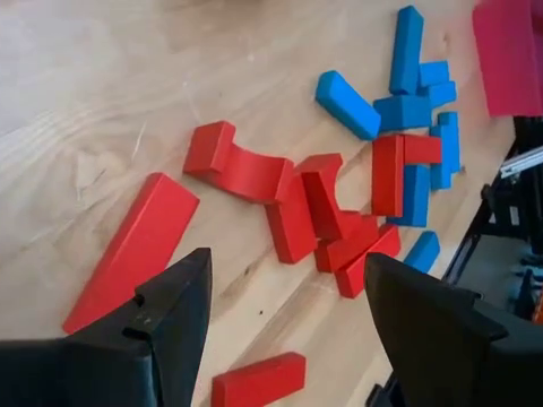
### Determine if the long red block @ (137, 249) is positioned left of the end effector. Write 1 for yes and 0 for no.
1

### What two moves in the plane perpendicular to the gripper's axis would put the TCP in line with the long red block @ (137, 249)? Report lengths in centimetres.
left 7.3 and down 3.0

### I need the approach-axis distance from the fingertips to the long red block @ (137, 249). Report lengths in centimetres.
7.4

